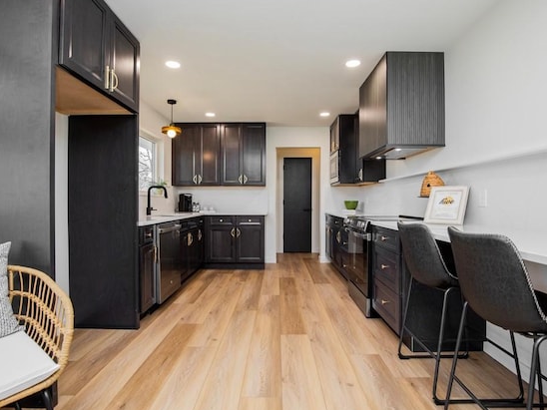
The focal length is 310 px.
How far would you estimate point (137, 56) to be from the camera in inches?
100

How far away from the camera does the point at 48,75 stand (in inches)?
61.9

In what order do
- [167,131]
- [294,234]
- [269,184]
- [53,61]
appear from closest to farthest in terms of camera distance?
[53,61] < [167,131] < [269,184] < [294,234]

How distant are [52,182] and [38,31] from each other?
2.54 ft

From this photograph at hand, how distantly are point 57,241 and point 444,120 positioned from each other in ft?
11.3

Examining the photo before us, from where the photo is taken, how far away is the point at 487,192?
88.1 inches

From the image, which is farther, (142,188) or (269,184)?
(269,184)

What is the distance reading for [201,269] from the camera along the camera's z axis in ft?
16.0

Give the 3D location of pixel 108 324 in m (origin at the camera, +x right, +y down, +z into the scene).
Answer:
(-1.38, 1.00, 2.59)

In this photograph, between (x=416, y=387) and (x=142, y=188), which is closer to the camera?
(x=416, y=387)

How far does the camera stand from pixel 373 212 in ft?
15.1

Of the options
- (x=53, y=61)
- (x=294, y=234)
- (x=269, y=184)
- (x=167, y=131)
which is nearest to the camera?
(x=53, y=61)

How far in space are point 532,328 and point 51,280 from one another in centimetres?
201

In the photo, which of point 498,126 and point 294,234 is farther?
point 294,234

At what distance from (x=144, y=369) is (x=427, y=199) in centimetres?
280

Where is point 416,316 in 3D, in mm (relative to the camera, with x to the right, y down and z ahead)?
(1009, 789, 2233)

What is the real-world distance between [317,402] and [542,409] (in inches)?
41.5

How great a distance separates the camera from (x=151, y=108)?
4.36 metres

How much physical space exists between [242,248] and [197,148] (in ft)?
6.00

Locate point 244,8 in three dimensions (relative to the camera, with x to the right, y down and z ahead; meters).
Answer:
(-0.20, -1.35, 2.15)

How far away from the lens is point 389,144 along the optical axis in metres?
2.82

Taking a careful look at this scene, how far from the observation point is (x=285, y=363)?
2.04m

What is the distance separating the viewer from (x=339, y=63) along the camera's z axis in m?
3.02
